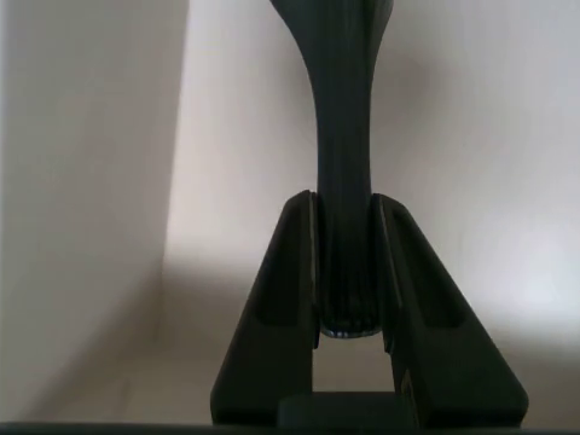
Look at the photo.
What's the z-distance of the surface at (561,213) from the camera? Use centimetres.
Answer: Around 22.1 cm.
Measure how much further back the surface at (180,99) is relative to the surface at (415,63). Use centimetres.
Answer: Around 4.7 cm.
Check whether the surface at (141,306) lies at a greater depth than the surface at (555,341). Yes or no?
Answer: Yes.
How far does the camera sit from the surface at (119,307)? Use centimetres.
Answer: Around 25.6 cm.
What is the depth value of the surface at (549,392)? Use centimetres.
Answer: Around 23.6 cm.
